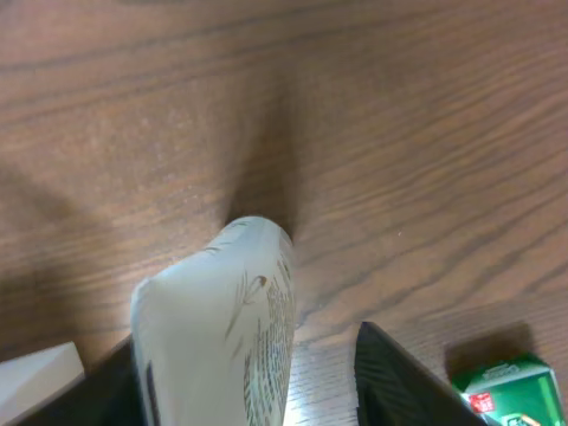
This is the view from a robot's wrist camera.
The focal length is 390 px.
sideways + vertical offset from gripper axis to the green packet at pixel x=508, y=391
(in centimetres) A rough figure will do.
Move the gripper 15 centimetres to the right and 12 centimetres down.

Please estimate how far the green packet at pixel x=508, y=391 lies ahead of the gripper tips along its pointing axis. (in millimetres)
Looks like 91 millimetres.

